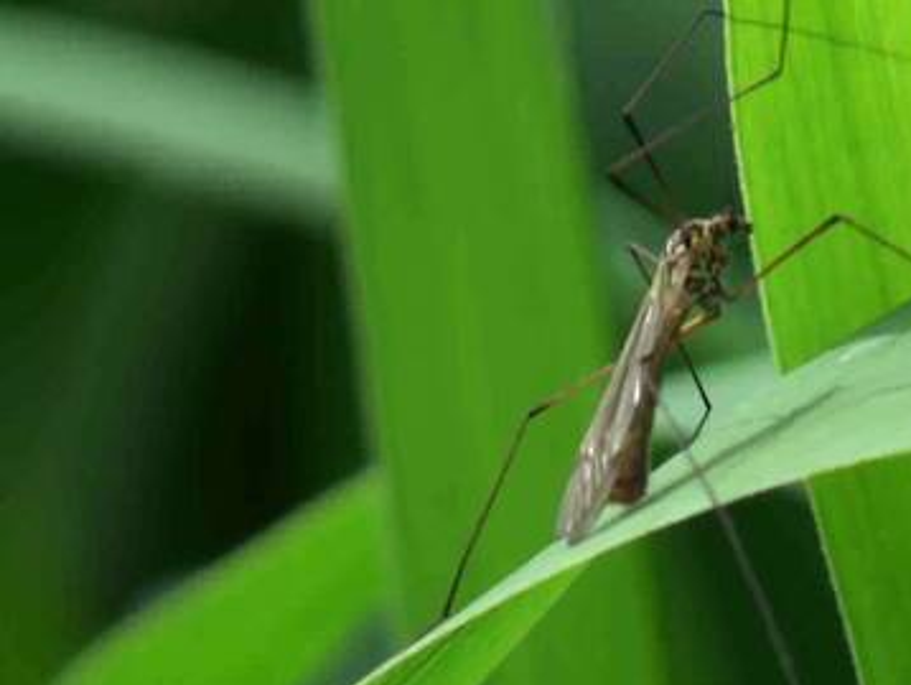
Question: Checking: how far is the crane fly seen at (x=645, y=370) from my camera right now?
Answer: Roughly 7.3 inches

